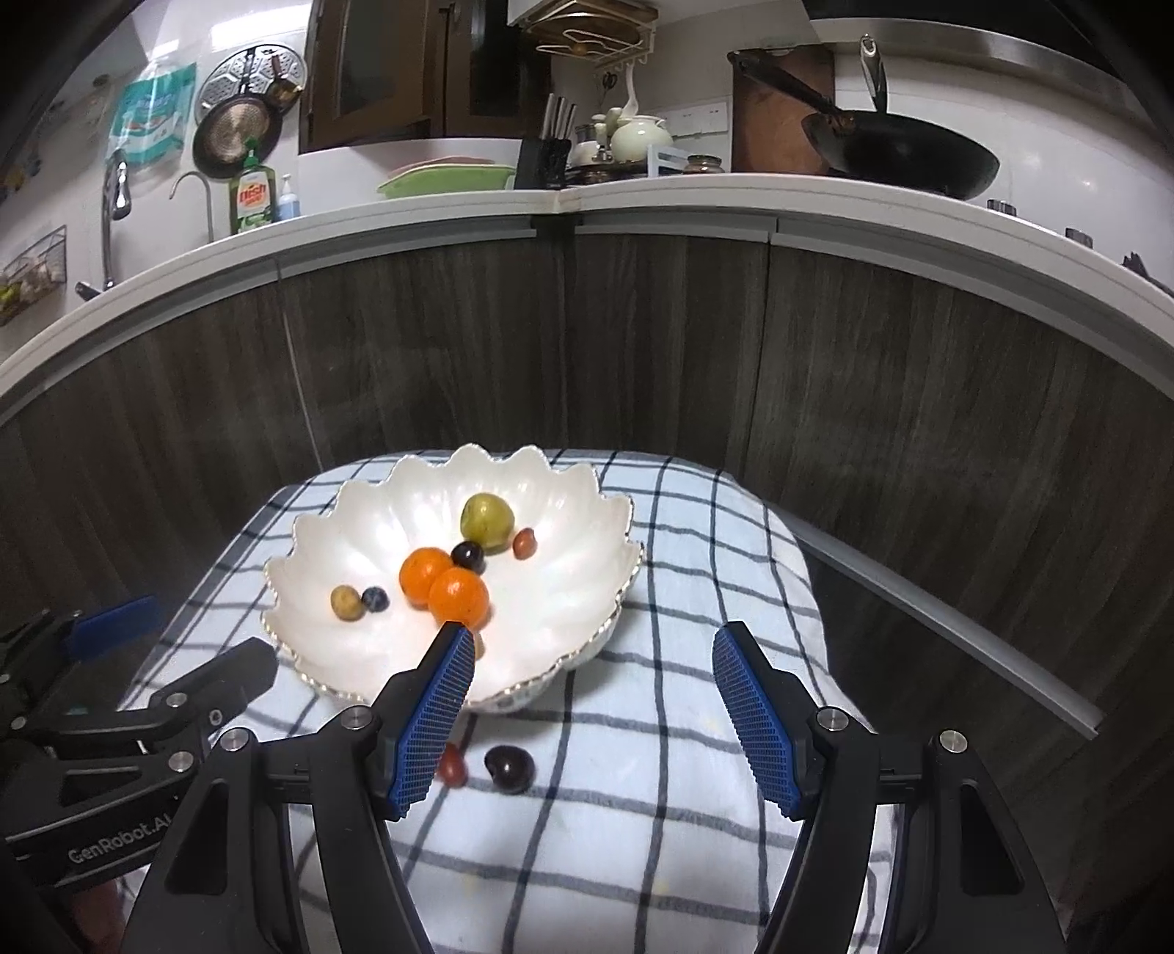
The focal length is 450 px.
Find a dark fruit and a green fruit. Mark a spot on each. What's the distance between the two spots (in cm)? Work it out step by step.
Dark fruit: pixel (511, 766), depth ≈ 21.1 cm
Green fruit: pixel (486, 518), depth ≈ 36.8 cm
Difference in the image plane ≈ 13.7 cm
Depth difference = 36.8 - 21.1 = 15.7 cm
Straight-line distance = √(difference in the image plane² + depth difference²) = √(13.7² + 15.7²) = 20.8 cm
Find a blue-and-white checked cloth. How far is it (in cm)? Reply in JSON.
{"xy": [642, 839], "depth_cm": 19.0}
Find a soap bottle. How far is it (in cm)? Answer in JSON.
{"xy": [287, 203], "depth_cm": 65.3}
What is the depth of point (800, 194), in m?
0.323
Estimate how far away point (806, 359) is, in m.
0.423
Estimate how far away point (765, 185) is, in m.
0.344
